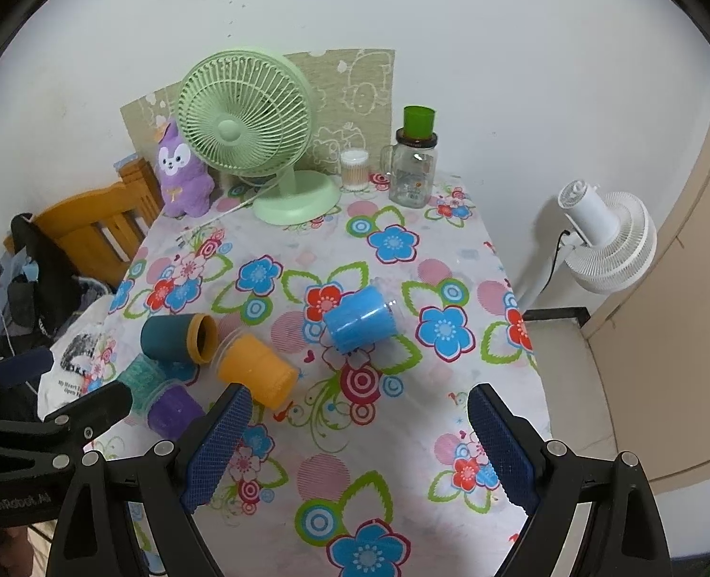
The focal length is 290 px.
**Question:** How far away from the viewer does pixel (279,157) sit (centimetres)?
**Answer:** I'd say 38.5 cm.

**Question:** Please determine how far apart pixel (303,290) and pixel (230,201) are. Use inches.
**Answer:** My estimate is 12.5 in.

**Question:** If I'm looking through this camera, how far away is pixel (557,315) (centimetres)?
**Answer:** About 117.3 cm from the camera.

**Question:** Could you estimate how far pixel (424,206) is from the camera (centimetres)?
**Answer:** Roughly 53.6 cm.

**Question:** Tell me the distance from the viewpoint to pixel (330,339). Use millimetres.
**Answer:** Approximately 369 mm.

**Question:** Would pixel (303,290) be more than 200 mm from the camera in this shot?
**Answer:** Yes

